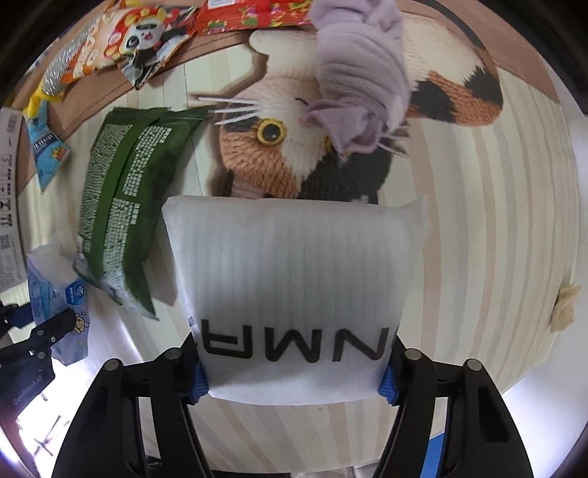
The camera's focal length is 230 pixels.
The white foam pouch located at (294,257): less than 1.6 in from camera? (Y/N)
N.
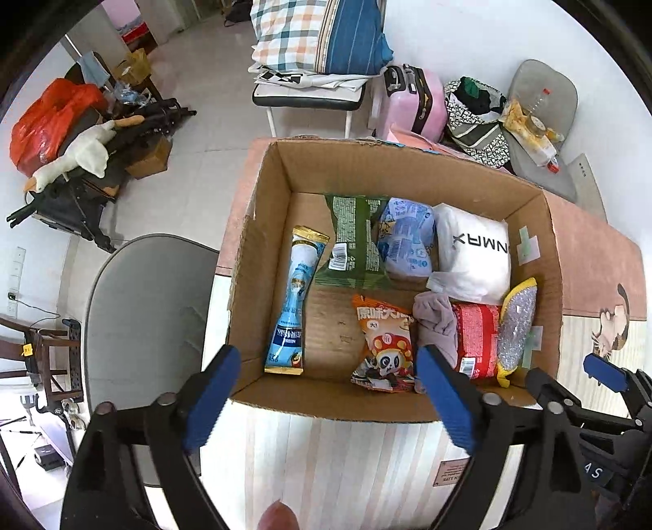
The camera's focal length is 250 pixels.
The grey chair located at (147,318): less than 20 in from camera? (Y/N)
Y.
